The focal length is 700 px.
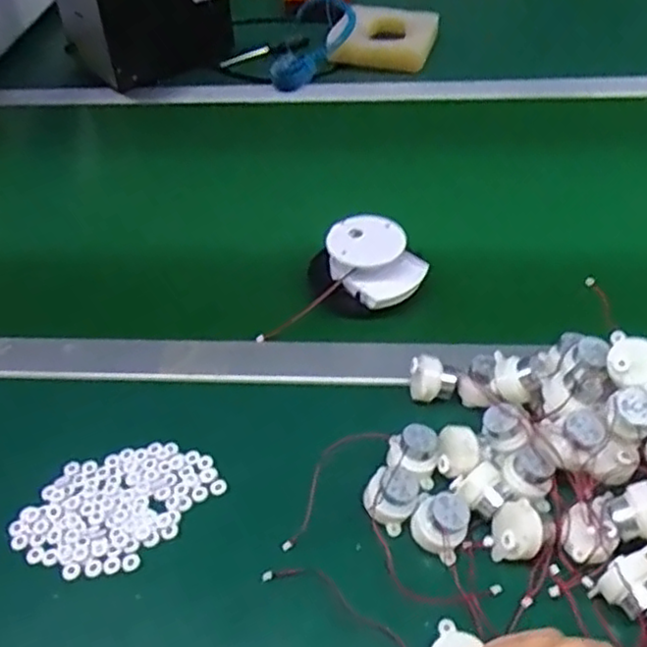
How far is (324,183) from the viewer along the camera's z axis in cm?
101.2

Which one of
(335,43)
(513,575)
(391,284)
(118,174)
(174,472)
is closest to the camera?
(513,575)

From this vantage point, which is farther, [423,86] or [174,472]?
[423,86]

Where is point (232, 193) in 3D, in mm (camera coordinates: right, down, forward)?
(-132, -188, 1011)

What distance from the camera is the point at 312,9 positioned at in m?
0.95

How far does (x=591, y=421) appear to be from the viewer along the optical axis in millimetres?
417

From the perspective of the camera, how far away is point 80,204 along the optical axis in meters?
1.05

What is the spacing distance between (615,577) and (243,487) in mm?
228

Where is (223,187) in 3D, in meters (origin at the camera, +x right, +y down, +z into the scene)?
(-0.144, -0.196, 1.004)

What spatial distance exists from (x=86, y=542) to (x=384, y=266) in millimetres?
294

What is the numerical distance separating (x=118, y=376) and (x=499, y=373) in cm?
28.6

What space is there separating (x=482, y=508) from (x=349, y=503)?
82 millimetres

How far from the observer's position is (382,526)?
1.423 ft

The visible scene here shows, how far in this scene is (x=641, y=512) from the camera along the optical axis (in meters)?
0.39

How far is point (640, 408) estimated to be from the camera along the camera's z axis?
42.7cm

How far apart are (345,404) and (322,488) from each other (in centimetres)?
8.1

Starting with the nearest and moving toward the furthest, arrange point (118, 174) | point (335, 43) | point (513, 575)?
point (513, 575), point (335, 43), point (118, 174)

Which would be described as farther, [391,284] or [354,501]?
[391,284]

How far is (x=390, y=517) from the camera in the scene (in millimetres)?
430

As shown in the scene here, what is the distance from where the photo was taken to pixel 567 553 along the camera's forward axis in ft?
1.29

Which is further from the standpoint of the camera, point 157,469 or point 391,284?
point 391,284

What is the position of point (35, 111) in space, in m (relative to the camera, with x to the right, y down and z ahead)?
(-0.366, -0.270, 0.891)

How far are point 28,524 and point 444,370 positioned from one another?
293mm
